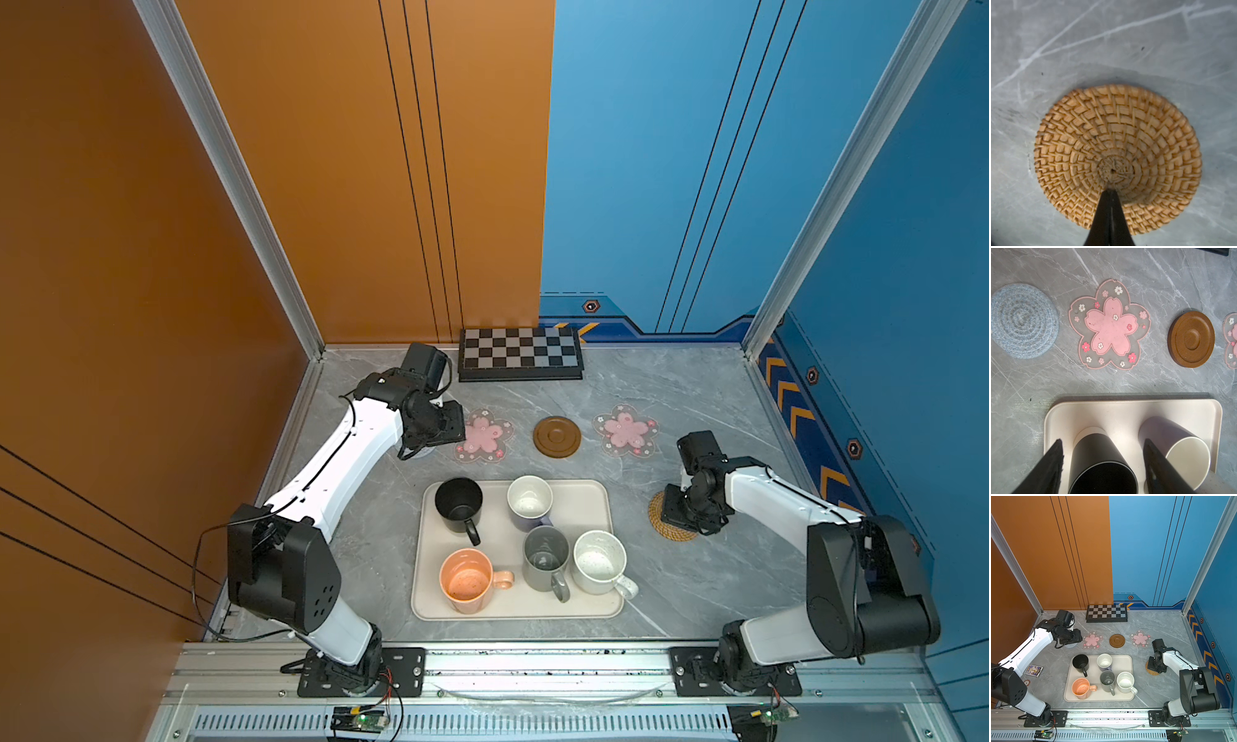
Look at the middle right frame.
If you compare the brown wooden coaster at [1191, 339] and the smooth pink flower coaster at [1109, 325], the one nearest the gripper jaws is the smooth pink flower coaster.
